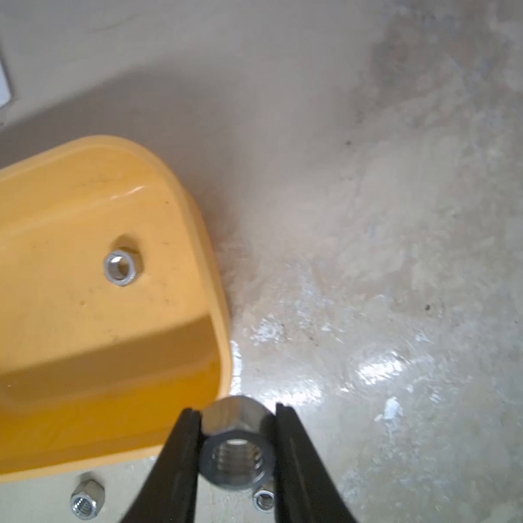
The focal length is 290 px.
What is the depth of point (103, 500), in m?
0.258
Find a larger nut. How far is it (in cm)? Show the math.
Position in the image: (238, 423)
Edges: (203, 443), (273, 443)
Apparent span = 273 - 203 = 70 px
True span: about 1.9 cm
Distance = focal length * true span / apparent span = 290 * 1.9 / 70 = 7.9 cm
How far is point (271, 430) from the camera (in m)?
0.085
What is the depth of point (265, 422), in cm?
8.6
